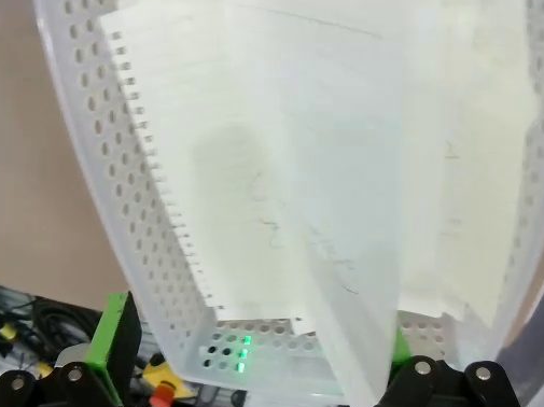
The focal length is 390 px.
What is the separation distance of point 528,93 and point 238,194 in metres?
0.16

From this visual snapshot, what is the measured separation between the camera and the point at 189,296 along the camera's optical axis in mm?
266

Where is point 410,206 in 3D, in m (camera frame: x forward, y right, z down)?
(0.204, 0.075, 0.001)

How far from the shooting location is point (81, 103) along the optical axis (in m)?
0.16

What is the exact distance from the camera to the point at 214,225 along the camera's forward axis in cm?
23.3

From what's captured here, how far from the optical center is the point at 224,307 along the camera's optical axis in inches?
10.81

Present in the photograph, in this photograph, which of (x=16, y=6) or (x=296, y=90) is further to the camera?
(x=16, y=6)

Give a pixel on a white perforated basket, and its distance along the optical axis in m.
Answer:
(109, 156), 0.182 m

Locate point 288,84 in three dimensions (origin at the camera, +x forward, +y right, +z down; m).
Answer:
(0.177, 0.007, -0.055)

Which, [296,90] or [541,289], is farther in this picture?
[541,289]

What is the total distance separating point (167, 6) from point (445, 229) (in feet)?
0.60

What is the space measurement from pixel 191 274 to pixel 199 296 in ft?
0.08

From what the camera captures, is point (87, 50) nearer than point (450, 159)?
Yes

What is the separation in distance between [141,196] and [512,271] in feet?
0.66

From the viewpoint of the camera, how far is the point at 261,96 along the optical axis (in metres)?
0.18

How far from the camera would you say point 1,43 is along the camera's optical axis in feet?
0.73

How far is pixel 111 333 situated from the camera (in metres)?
0.11

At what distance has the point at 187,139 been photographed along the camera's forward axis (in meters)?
0.20
